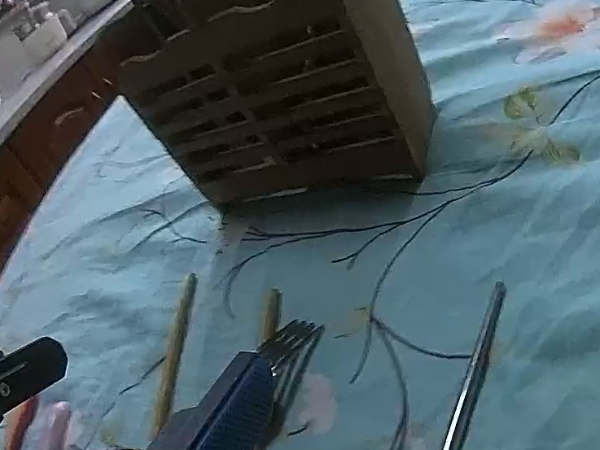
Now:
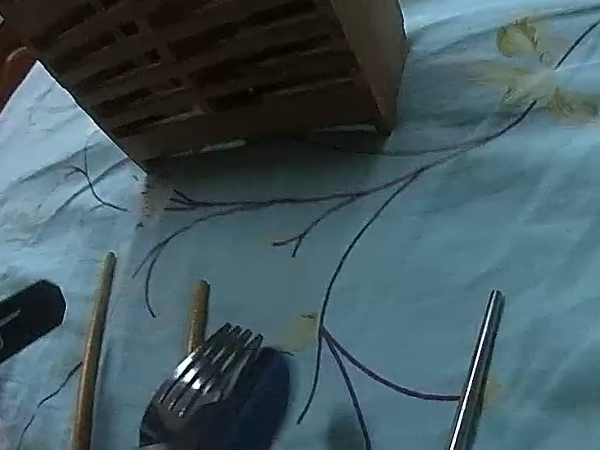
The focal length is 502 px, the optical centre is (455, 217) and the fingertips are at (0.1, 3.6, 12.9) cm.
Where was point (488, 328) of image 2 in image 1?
[493, 307]
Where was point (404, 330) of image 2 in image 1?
[434, 313]
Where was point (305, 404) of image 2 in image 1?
[357, 370]
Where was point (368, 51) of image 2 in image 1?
[405, 117]
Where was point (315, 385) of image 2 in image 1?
[365, 356]
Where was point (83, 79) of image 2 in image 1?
[175, 132]
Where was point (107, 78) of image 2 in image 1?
[198, 132]
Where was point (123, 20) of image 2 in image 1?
[213, 88]
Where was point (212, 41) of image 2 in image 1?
[286, 108]
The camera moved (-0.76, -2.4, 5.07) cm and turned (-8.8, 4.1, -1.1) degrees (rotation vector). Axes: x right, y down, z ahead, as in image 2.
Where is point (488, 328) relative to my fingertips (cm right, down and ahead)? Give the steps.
Match in image 1: (493, 307)
Lens distortion: small
Corrected for the turn = (493, 307) rotated by (8.8, -4.1, 1.1) degrees = (456, 229)
Disparity in y = 229 - 328 = -99 px
Pixels from centre = 229 - 217 = 12 px
Depth = (focal length * move down - pixels from centre * move ahead) / disparity = (502 * (-2.4) - 12 * 5.07) / (-99) = (-1204.8 - 60.84) / (-99) = -1265.64 / (-99) = 12.8 cm
Right of the camera = (x - centre x) * depth / focal length = (488 - 455) * 12.8 / 502 = 0.8 cm
Down from the camera = (y - centre y) * depth / focal length = (328 - 217) * 12.8 / 502 = 2.8 cm
From the fingertips = (right, down, depth) - fingertips = (0.8, 2.8, 12.8) - (0.1, 3.6, 12.9) = (0.7, -0.8, -0.1) cm
Between the fingers? yes
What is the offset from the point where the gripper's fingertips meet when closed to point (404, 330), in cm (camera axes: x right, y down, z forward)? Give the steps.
Match in image 1: (434, 313)
Lens distortion: small
Corrected for the turn = (434, 313) rotated by (8.8, -4.1, 1.1) degrees = (397, 234)
Disparity in y = 234 - 330 = -96 px
Pixels from centre = 234 - 217 = 17 px
Depth = (focal length * move down - pixels from centre * move ahead) / disparity = (502 * (-2.4) - 17 * 5.07) / (-96) = (-1204.8 - 86.19) / (-96) = -1290.99 / (-96) = 13.4 cm
Right of the camera = (x - centre x) * depth / focal length = (404 - 455) * 13.4 / 502 = -1.4 cm
Down from the camera = (y - centre y) * depth / focal length = (330 - 217) * 13.4 / 502 = 3.0 cm
From the fingertips = (right, down, depth) - fingertips = (-1.4, 3.0, 13.4) - (0.1, 3.6, 12.9) = (-1.5, -0.6, 0.5) cm
Between the fingers? maybe
